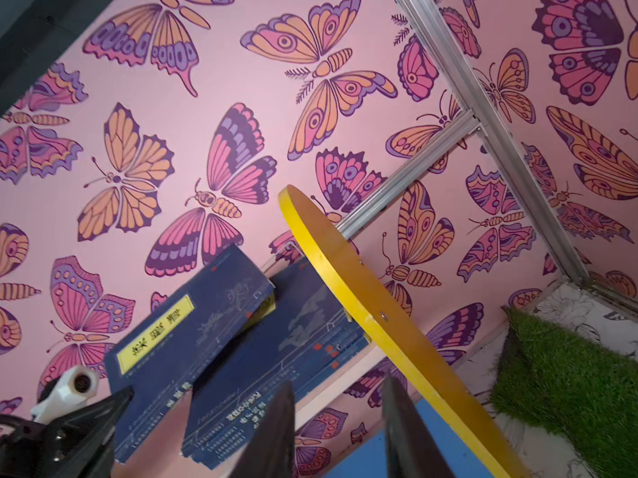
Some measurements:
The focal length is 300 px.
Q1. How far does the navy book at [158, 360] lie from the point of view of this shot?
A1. ~30.7 centimetres.

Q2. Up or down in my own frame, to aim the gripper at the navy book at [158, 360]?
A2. Down.

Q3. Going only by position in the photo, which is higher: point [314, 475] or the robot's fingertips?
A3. The robot's fingertips.

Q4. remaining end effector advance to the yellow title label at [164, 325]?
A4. ~19.2 centimetres.

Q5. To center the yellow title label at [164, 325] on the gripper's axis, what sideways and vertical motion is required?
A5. Left by 19.6 centimetres / down by 15.6 centimetres.

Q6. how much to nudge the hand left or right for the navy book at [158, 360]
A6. Left by 18.4 centimetres.

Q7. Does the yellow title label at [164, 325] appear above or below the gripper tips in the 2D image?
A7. Above.

